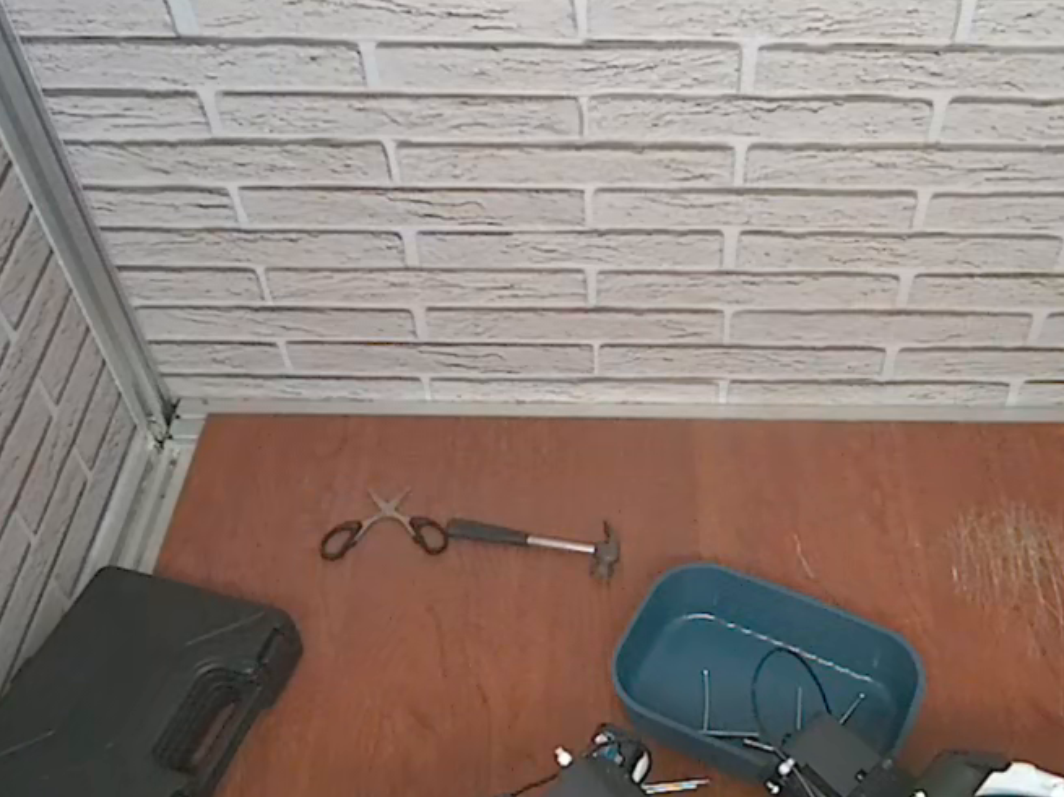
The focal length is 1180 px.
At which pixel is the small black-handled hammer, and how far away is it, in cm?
(605, 554), 110.0 cm
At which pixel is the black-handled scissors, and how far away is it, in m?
(338, 539), 1.122 m
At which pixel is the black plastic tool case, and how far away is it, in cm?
(106, 752), 91.5 cm
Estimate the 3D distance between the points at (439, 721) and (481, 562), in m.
0.17
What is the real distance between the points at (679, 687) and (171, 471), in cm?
57.5
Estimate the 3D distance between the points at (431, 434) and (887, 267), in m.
0.49
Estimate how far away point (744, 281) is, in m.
1.15
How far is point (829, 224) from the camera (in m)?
1.10
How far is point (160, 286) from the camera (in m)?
1.15
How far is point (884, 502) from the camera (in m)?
1.16
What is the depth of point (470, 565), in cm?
111.0
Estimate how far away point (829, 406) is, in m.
1.27
